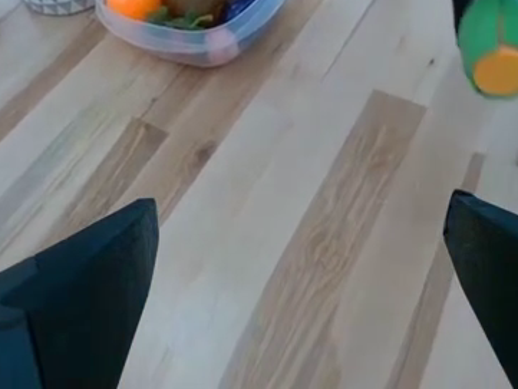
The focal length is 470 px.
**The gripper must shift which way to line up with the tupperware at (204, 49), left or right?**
left

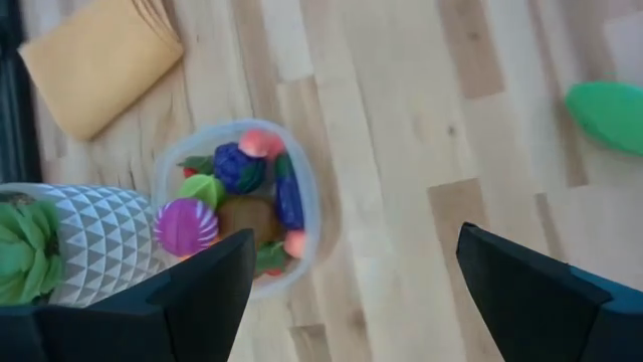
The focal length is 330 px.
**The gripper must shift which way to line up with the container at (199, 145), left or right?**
left

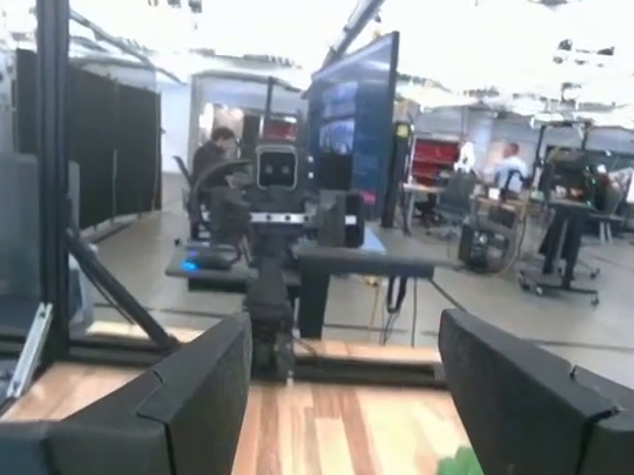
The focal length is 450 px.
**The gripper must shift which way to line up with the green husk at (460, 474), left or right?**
right

